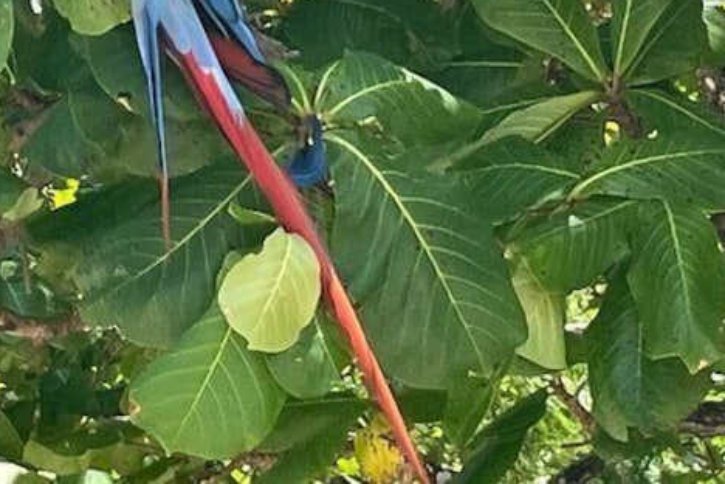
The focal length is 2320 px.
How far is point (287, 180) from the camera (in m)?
2.06
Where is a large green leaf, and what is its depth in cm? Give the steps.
Location: (420, 272)
Endpoints: (336, 135), (485, 371)
Span in the image = √((485 − 336)² + (371 − 135)²) = 279 px
Physical span ≈ 24.7 cm
Depth = focal length × physical span ÷ span in the image = 2320 × 24.7 ÷ 279 = 205.4 cm
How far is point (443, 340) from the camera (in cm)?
204.2
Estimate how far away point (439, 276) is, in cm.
204.7
